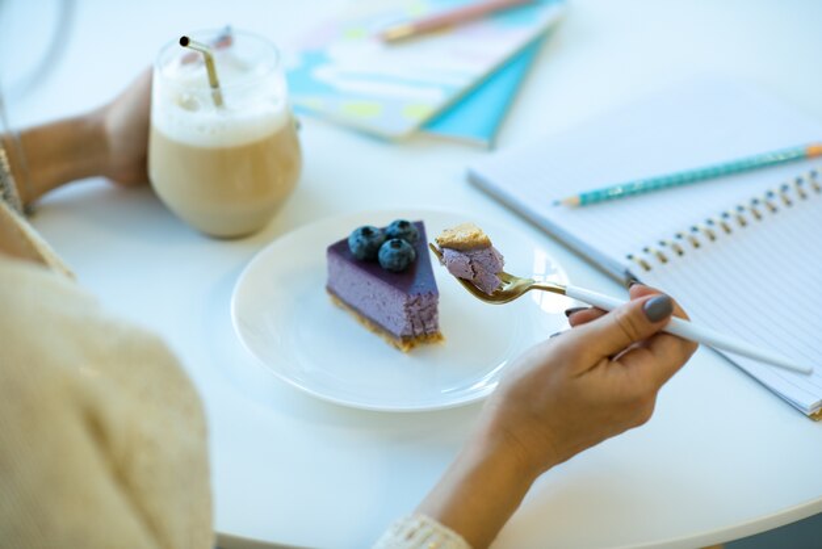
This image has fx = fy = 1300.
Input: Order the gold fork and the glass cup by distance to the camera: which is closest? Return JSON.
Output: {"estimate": "gold fork"}
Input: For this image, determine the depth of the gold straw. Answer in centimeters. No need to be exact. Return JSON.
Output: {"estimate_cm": 73}
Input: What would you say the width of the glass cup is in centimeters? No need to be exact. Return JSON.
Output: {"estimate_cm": 9}
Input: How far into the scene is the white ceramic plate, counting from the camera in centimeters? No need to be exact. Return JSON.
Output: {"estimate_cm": 71}
